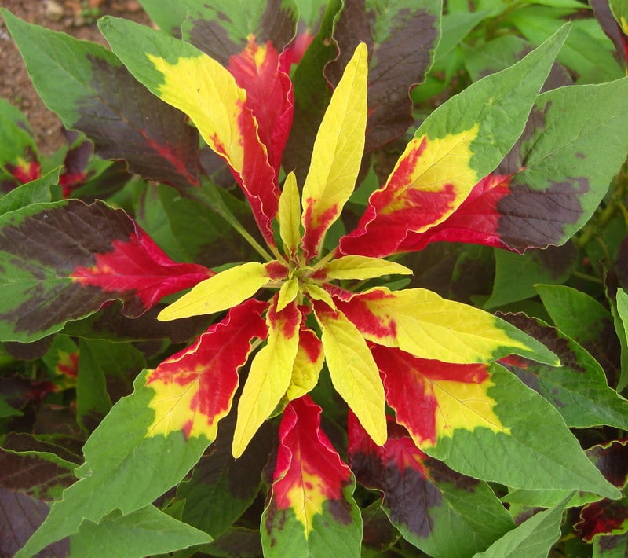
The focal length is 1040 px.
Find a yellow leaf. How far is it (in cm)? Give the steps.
Pixel: (337, 153)
Edges: (310, 255), (363, 45)
Apparent size = √((363 − 310)² + (255 − 45)²) = 217 px
Real size ≈ 9.1 cm
Distance = focal length × real size / apparent size = 1040 × 9.1 / 217 = 43.6 cm
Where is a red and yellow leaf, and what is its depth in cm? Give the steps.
Pixel: (436, 328)
Edges: (336, 302), (556, 357)
Apparent size = √((556 − 336)² + (357 − 302)²) = 227 px
Real size ≈ 9.4 cm
Distance = focal length × real size / apparent size = 1040 × 9.4 / 227 = 43.1 cm
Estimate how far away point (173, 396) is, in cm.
44.6
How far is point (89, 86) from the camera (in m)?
0.49
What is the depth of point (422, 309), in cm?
43.6
